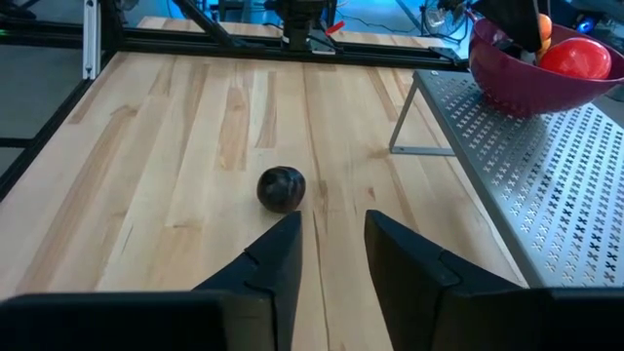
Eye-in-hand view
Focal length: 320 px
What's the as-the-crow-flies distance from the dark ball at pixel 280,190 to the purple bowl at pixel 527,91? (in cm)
Measured point to point, the dark ball at pixel 280,190 and the purple bowl at pixel 527,91 are 27 cm apart.

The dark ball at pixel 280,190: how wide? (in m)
The breadth of the dark ball at pixel 280,190 is about 0.06 m.

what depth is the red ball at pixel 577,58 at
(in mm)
From the viewpoint of this photo, the red ball at pixel 577,58 is 288 mm away.

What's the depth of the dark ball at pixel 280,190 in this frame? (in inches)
The dark ball at pixel 280,190 lies at roughly 14 in from the camera.

